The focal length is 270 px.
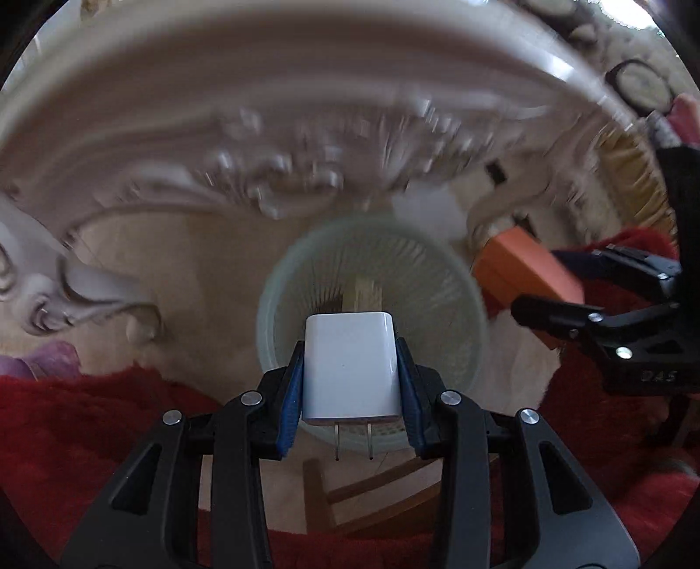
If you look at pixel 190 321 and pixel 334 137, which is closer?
pixel 334 137

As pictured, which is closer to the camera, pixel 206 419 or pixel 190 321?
pixel 206 419

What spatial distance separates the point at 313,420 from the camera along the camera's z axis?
0.083 meters

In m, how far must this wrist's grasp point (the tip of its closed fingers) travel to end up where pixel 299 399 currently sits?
0.046

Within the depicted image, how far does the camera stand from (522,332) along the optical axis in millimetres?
548

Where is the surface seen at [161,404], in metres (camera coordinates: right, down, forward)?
(-0.203, 0.129, 0.215)

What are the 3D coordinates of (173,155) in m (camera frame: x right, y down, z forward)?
(-0.106, -0.078, 0.122)

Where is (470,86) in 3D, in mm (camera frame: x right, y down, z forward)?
(76, -125, 123)

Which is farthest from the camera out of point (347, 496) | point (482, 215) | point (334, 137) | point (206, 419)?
point (482, 215)

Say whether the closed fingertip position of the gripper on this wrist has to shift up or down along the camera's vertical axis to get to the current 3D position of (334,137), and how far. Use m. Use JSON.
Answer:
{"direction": "up", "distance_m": 0.125}

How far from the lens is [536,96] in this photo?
5.47 inches

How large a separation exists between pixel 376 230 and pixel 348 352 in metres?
0.216

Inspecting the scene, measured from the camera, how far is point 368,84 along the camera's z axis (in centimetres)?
11.2

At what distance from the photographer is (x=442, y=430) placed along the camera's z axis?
0.205ft

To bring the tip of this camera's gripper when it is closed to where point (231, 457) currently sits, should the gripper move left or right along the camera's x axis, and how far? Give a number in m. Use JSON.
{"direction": "left", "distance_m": 0.028}

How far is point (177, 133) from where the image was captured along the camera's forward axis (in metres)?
0.107

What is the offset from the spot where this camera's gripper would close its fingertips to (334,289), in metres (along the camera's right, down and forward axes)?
(-0.021, -0.027, 0.224)

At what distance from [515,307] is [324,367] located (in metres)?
0.093

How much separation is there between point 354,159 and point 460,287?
0.659ft

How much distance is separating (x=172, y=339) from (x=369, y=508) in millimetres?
489

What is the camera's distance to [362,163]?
0.579 feet

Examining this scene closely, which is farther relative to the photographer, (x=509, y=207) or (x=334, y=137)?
(x=509, y=207)

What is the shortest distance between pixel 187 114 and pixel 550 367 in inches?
32.25

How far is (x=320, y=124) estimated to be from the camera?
0.446ft

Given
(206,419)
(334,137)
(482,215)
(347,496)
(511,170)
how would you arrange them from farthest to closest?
(511,170) → (482,215) → (347,496) → (334,137) → (206,419)

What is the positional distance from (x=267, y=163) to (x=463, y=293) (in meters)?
0.251

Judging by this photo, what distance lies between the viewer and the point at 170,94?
78mm
